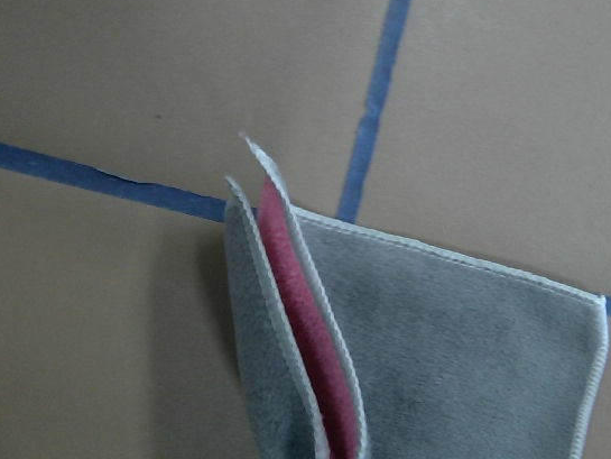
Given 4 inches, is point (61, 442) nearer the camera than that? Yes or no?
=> no
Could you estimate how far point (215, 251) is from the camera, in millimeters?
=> 236
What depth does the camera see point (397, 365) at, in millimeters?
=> 252
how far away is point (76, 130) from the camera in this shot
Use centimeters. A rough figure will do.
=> 23
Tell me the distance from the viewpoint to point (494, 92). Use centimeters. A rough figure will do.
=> 26
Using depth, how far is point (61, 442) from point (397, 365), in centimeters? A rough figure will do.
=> 16
